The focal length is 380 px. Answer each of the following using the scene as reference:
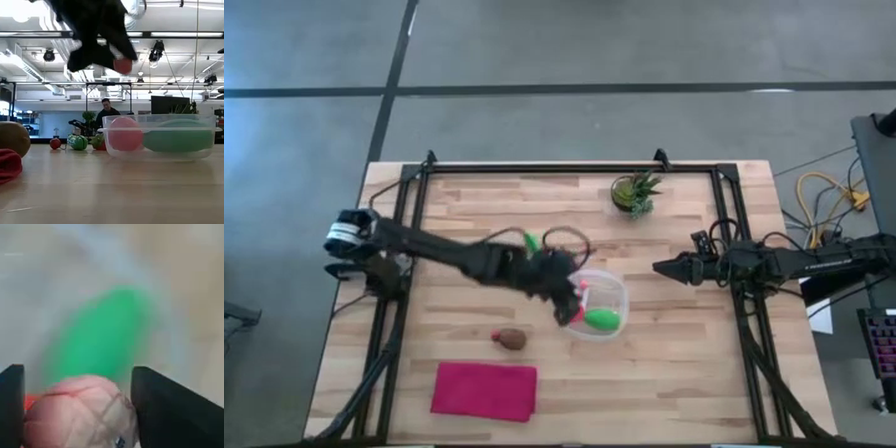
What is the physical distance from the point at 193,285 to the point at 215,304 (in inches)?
0.96

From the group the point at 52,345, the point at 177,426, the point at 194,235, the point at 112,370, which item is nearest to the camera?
the point at 177,426

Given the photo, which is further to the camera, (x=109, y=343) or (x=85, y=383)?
(x=109, y=343)

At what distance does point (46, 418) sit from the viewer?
0.290 feet

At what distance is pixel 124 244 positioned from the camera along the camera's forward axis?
292 mm

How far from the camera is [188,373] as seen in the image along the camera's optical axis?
0.962 feet

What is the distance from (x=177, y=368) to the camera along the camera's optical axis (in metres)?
0.29

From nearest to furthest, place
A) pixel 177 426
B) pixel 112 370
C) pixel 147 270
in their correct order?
1. pixel 177 426
2. pixel 112 370
3. pixel 147 270

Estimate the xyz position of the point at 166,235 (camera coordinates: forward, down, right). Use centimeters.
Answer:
(31.7, -8.4, 4.4)

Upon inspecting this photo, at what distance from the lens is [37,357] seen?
0.23 m

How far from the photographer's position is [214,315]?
0.32 metres

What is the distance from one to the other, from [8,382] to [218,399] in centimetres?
23.8

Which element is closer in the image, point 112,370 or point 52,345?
point 112,370

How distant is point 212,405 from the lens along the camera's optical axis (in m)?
0.08

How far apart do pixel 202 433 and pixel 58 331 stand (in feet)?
0.60

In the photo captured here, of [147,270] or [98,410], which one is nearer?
[98,410]

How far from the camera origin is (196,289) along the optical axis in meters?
0.32

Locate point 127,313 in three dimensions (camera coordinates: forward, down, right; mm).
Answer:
(224, -13, 8)

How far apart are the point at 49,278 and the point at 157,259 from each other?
0.10 m

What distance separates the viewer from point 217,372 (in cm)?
30.7

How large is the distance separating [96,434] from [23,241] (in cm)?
19.4

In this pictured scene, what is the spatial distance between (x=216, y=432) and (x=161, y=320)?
0.727ft

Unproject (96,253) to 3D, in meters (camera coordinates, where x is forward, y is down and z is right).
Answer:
(0.277, -0.061, -0.012)
